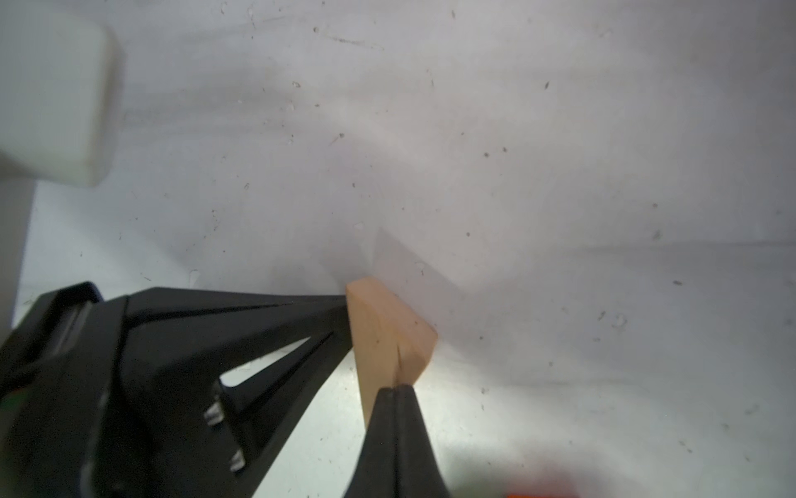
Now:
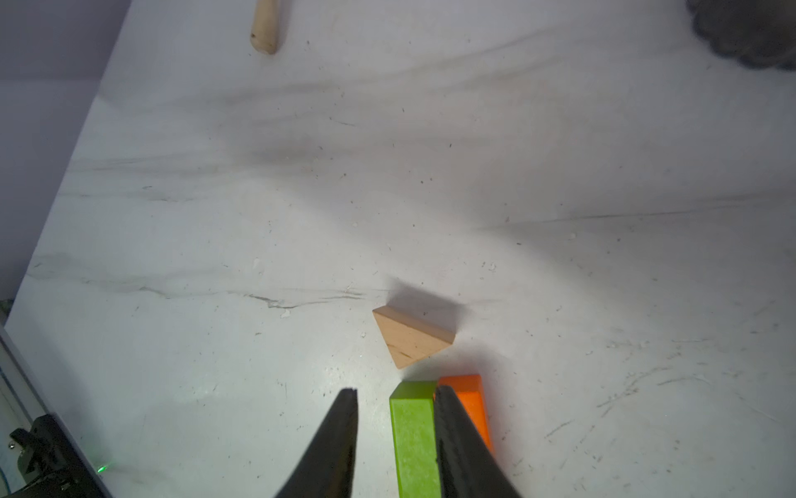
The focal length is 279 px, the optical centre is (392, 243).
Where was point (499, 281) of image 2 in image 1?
[632, 351]
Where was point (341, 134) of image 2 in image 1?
[335, 60]
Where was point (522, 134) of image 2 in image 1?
[704, 68]
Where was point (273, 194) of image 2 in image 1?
[216, 165]
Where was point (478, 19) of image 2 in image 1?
out of view
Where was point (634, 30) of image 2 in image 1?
out of view
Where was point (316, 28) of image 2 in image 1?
out of view
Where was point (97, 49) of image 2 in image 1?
out of view
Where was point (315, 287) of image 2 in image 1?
hidden
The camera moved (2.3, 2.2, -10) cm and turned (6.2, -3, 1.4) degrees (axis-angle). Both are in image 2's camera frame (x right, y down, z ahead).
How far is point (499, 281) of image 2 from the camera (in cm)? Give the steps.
Same point in image 1: (632, 351)
Lens distortion: small
Without the rotation = (632, 351) rotated by (-6.2, 3, -1.4) degrees = (675, 387)
Shift in x = 675 - 499 = 176 px
Pixels from centre = 675 - 392 = 283 px
Depth = (focal length * move right - pixels from centre * move ahead) / shift = (279 * 2.3 - 283 * (-10)) / 176 = (641.7 - (-2830)) / 176 = 3471.7 / 176 = 19.7 cm
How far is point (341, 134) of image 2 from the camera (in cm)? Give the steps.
Same point in image 1: (335, 60)
Lens distortion: small, but non-square pixels can throw off triangulation
Depth by eye ≈ 24.7 cm
